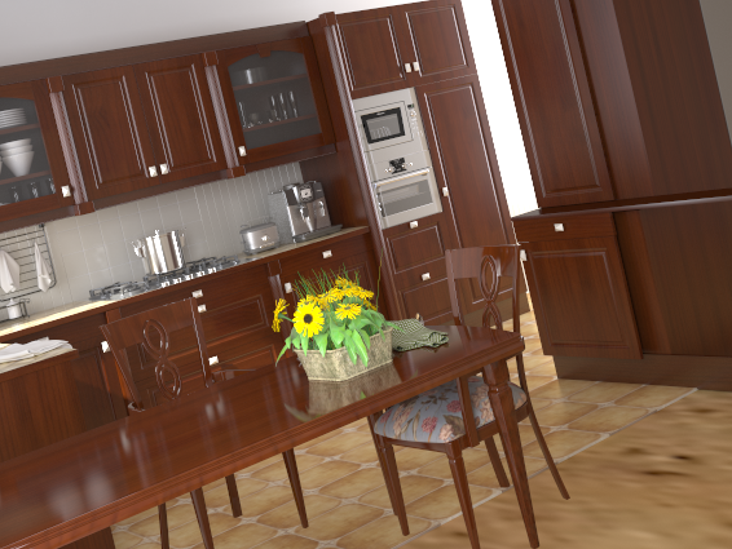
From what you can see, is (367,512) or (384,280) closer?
(367,512)

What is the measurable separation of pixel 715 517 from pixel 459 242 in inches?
141

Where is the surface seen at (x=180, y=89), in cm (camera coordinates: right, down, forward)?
(-97, -97, 602)

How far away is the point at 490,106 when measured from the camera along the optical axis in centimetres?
779

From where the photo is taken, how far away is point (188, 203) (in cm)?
654

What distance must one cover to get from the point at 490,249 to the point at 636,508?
1000mm

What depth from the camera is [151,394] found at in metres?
5.80

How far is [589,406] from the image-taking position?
4.87 metres

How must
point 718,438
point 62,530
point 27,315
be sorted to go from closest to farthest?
point 62,530
point 718,438
point 27,315

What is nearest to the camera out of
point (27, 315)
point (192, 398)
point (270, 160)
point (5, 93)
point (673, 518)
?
point (192, 398)

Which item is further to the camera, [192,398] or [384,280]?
[384,280]

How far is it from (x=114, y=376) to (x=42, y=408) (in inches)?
57.7

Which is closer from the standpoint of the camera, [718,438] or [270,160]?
[718,438]

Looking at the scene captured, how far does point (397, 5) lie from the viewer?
21.8 ft

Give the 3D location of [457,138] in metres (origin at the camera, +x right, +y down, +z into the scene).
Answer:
(0.55, -0.82, 6.88)

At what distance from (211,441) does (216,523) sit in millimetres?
2050

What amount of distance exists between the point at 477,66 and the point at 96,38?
8.80 feet

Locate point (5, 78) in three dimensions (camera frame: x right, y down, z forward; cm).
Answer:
(-172, -94, 554)

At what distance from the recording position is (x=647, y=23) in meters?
4.80

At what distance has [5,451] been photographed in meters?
4.15

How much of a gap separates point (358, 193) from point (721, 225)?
2208mm

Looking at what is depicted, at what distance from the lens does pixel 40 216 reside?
18.5 feet

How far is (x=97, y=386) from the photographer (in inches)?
222
